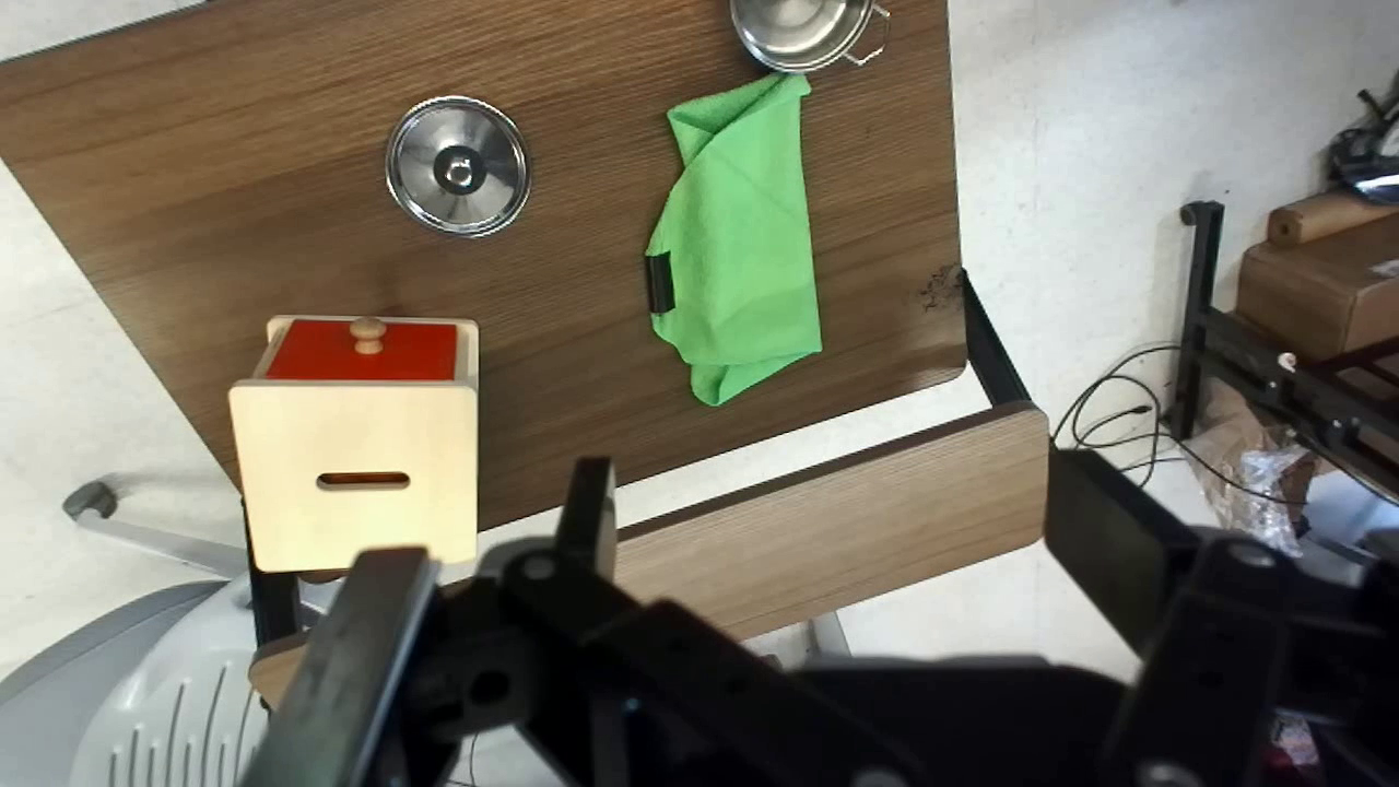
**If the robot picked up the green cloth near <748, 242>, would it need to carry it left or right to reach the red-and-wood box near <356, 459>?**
Left

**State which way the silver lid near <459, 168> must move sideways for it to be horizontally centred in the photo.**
Right

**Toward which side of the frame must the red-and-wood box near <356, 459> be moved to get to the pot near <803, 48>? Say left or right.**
Right

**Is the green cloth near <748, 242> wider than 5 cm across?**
Yes

